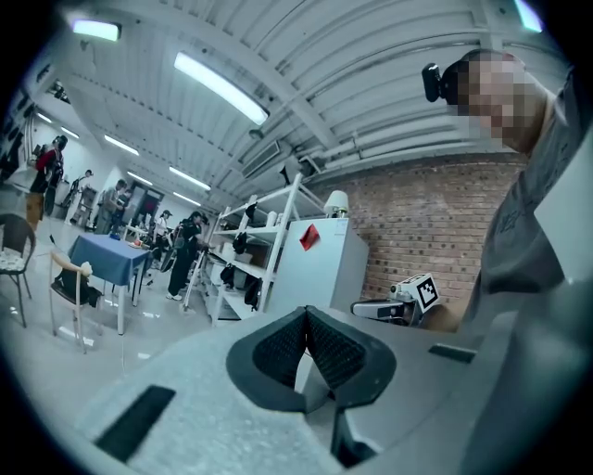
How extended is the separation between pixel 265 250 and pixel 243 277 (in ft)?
1.981

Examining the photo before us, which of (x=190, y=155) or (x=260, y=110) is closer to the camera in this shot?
(x=260, y=110)

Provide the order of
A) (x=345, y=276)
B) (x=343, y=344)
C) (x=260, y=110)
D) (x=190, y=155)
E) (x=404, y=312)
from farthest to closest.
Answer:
1. (x=190, y=155)
2. (x=260, y=110)
3. (x=345, y=276)
4. (x=404, y=312)
5. (x=343, y=344)

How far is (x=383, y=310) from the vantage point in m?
0.242

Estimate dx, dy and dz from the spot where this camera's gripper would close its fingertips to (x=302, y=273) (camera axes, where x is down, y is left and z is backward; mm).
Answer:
(179, 4, -801)

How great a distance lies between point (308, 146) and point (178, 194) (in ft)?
15.523

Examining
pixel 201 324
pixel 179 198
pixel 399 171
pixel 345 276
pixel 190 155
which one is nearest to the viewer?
pixel 345 276

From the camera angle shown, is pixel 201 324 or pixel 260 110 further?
pixel 201 324

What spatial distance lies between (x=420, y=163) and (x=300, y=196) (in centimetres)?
133.4

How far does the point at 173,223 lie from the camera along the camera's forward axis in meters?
4.005

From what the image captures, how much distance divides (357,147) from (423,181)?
78.5 centimetres

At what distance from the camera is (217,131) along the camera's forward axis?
72.37 inches

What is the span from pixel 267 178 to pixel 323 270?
2.211 metres

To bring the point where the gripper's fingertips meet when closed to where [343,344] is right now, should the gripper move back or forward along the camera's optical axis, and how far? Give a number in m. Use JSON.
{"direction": "back", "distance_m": 0.043}

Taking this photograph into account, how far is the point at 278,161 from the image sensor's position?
1995 mm

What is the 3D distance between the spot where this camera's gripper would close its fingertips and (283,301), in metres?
0.920

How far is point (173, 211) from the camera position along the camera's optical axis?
399.3cm

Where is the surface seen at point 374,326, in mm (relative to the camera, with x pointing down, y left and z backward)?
(57, -47, -76)

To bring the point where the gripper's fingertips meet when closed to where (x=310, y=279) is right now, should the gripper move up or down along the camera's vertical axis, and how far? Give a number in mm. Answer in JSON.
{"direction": "down", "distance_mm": 205}

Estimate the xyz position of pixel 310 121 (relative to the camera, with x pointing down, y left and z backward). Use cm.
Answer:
(-130.7, -9.8, -129.2)

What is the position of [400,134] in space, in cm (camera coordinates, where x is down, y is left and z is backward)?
(-103.1, -98.4, -103.4)

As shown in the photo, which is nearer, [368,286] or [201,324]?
[368,286]

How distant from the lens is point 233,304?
1.329 m

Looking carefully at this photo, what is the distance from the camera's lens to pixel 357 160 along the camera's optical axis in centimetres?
141.3

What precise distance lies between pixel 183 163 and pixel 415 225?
4997 millimetres

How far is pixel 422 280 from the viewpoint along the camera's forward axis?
0.766 feet

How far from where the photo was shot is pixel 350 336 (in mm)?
66
